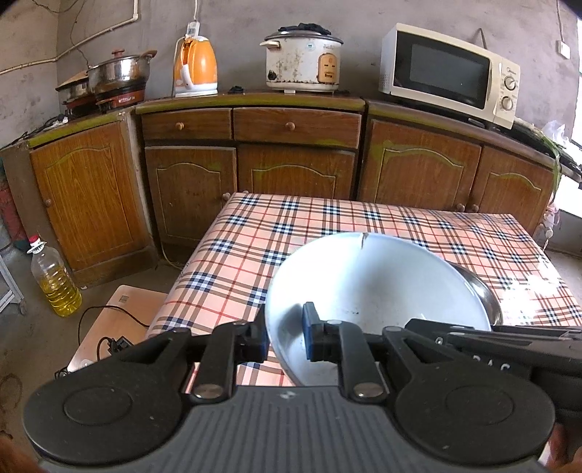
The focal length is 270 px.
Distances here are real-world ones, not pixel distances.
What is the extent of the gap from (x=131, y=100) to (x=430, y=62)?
110.5 centimetres

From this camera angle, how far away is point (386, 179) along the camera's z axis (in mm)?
781

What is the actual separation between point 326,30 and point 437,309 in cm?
94.9

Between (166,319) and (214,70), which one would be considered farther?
(214,70)

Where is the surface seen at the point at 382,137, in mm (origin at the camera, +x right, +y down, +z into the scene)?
(269, -320, 710)

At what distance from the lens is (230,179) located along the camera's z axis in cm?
86.8

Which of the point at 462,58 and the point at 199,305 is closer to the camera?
the point at 199,305

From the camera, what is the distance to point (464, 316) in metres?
0.142

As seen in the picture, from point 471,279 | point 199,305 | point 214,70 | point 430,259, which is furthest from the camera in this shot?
point 214,70

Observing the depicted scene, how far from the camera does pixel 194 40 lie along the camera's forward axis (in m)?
0.699

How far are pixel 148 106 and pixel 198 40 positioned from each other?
0.983 feet

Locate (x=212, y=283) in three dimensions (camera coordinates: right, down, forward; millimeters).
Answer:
(-123, 57, 416)

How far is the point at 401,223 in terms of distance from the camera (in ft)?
2.012

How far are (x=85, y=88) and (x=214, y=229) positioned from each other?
1171 mm

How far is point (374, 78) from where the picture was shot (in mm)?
992

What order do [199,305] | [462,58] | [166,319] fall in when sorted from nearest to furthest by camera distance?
[166,319], [199,305], [462,58]

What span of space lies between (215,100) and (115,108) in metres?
0.490

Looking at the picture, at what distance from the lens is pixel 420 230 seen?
0.593m

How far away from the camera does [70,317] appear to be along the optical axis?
0.825m

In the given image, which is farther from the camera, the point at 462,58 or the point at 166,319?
the point at 462,58

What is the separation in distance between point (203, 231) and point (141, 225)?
0.283 meters

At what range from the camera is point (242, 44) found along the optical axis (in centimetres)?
99.0

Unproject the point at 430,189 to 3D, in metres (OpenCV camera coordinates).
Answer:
(0.446, -0.185, 0.762)
